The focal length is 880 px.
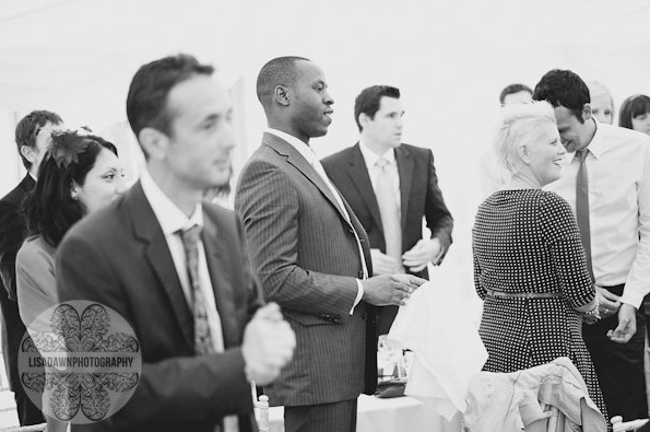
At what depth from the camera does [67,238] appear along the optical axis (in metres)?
1.69

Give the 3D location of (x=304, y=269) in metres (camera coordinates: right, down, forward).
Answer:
(-0.07, 0.19, 3.06)

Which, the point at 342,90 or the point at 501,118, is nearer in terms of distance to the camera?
the point at 501,118

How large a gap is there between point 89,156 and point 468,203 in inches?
165

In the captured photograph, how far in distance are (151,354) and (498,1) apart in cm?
491

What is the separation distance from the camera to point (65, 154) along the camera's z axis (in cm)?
293

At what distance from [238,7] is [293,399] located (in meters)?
3.07

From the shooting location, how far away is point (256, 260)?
302 cm

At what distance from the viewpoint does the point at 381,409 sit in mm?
3565

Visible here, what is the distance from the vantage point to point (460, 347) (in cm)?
316

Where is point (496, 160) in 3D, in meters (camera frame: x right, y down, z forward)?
(0.65, -0.21, 3.36)

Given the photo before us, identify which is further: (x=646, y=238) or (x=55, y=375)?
(x=646, y=238)

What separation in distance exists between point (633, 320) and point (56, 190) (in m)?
2.37

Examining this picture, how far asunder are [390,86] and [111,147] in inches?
115

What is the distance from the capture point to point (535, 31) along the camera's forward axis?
21.0 feet

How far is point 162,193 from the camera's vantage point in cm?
177

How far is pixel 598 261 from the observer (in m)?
3.87

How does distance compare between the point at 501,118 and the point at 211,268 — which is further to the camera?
the point at 501,118

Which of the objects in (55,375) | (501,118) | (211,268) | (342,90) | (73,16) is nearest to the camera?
(211,268)

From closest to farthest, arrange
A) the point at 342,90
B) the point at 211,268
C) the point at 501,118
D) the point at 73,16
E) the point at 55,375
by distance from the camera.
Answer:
the point at 211,268 < the point at 55,375 < the point at 501,118 < the point at 73,16 < the point at 342,90

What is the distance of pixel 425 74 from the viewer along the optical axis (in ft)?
21.5

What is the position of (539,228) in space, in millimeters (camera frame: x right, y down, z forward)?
(765, 43, 3157)

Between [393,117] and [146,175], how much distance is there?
3859mm
